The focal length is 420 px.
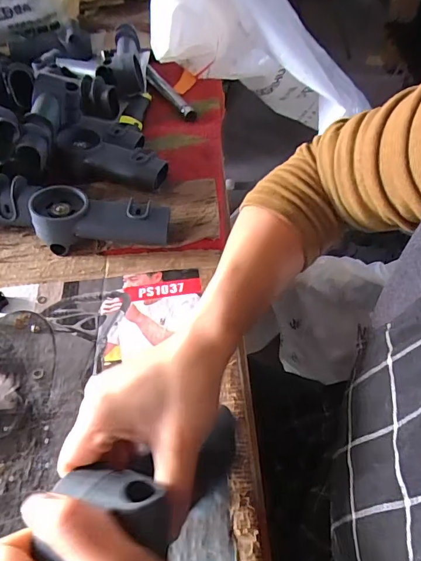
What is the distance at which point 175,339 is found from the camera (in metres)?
0.427

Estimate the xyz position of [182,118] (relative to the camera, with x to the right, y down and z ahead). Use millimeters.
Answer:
(-50, -286, 739)

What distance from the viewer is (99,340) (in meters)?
0.439

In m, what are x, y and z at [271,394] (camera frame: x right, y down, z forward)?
(0.077, 0.145, 0.531)

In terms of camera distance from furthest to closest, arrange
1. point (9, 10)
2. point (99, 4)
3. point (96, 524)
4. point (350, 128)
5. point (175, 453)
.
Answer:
point (99, 4)
point (9, 10)
point (350, 128)
point (175, 453)
point (96, 524)

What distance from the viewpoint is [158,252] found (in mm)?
515

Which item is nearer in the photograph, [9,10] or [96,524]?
[96,524]

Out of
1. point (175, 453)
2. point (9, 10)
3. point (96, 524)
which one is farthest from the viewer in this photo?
point (9, 10)

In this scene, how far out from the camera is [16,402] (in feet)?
1.294

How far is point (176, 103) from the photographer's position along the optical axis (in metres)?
0.756

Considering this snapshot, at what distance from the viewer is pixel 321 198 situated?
31.8 cm

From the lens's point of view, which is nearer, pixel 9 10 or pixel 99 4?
pixel 9 10

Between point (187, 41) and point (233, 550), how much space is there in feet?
2.318

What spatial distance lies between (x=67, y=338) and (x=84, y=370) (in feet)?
0.145

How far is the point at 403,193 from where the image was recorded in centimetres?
26.7

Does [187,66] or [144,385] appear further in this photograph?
[187,66]

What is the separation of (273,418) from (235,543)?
0.202 m

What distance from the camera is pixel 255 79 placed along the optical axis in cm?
86.5

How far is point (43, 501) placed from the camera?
202 mm

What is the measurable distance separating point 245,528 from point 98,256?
334 mm

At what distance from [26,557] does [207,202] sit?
452 millimetres

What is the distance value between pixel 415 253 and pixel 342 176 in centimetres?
9.0

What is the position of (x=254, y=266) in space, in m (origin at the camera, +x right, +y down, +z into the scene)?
(0.031, -0.010, 0.296)
